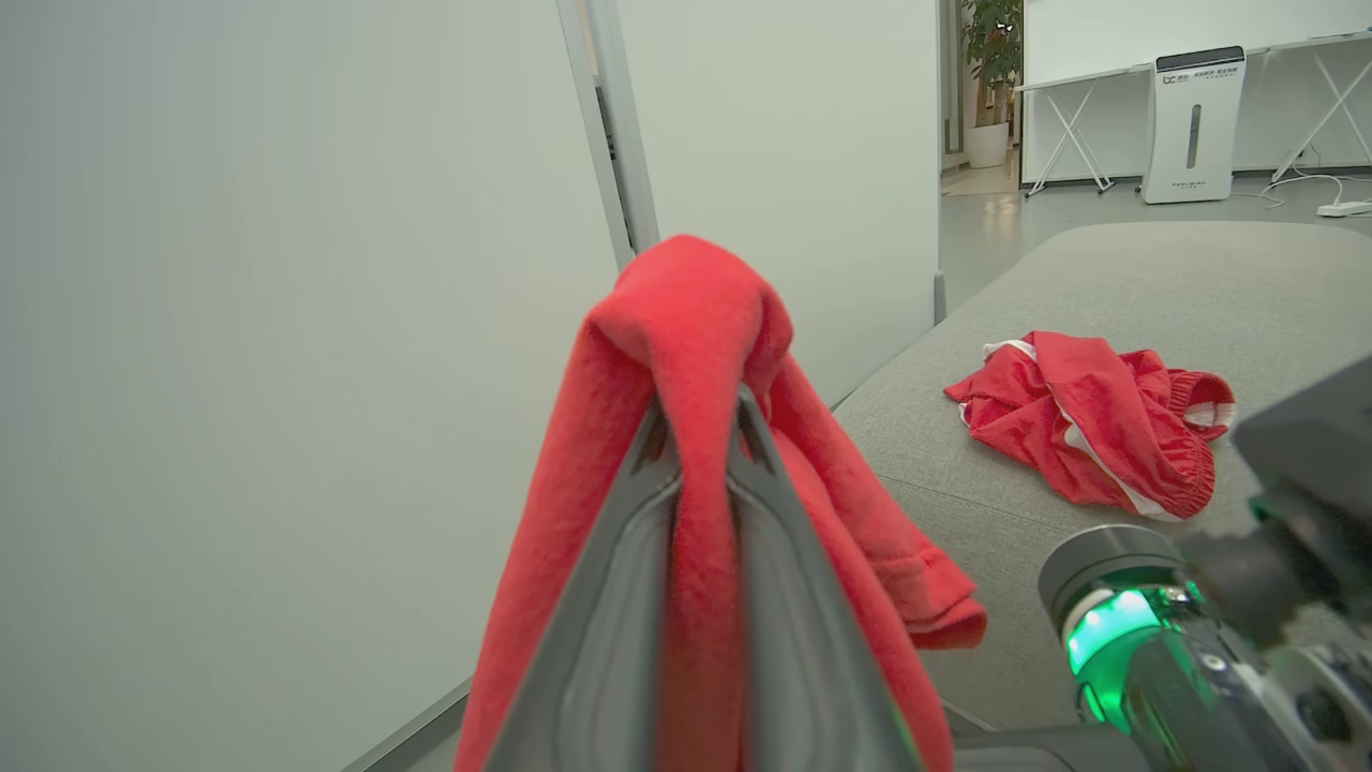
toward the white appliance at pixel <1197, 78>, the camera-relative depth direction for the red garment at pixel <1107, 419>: farther
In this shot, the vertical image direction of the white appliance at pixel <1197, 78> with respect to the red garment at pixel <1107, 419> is up.
